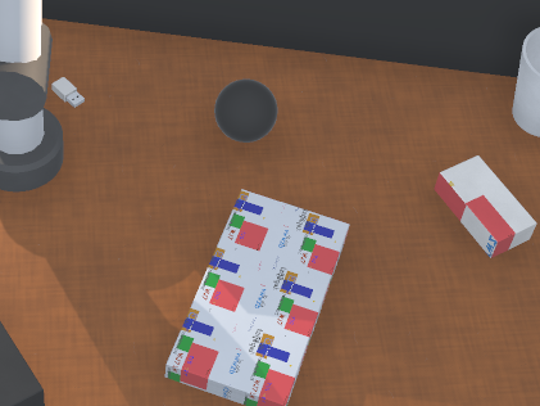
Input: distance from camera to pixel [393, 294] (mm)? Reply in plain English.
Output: 1095 mm.
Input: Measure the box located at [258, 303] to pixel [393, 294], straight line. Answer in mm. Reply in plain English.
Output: About 121 mm, straight-line.
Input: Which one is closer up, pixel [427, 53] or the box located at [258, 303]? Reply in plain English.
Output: The box located at [258, 303], by the look of it.
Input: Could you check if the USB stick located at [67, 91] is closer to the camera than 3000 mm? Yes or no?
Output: Yes
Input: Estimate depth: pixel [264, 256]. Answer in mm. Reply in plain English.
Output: The depth is 1078 mm.
